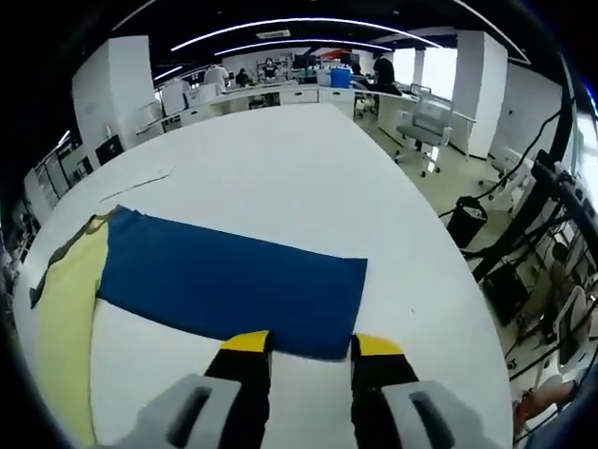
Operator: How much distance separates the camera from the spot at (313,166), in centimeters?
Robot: I'd estimate 31.9 cm.
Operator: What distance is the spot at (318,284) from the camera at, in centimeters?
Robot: 16.0 cm from the camera.
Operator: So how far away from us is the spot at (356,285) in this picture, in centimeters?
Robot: Maybe 15.6 cm.
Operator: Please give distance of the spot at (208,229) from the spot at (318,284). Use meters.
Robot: That's roughly 0.144 m.
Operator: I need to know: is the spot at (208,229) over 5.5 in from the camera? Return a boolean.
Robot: true
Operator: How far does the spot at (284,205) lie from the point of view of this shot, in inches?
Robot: Roughly 9.7 in from the viewpoint.
